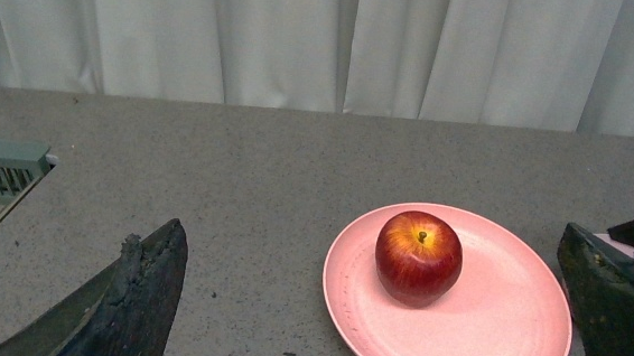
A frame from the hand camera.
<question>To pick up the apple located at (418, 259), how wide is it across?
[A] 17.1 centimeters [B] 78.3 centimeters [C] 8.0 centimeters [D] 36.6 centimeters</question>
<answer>C</answer>
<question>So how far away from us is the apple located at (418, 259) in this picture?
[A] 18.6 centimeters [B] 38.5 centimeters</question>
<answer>B</answer>
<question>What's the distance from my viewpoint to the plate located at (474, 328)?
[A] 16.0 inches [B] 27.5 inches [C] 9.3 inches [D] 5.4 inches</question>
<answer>A</answer>
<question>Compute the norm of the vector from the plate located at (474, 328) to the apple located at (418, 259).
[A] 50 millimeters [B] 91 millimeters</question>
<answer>B</answer>
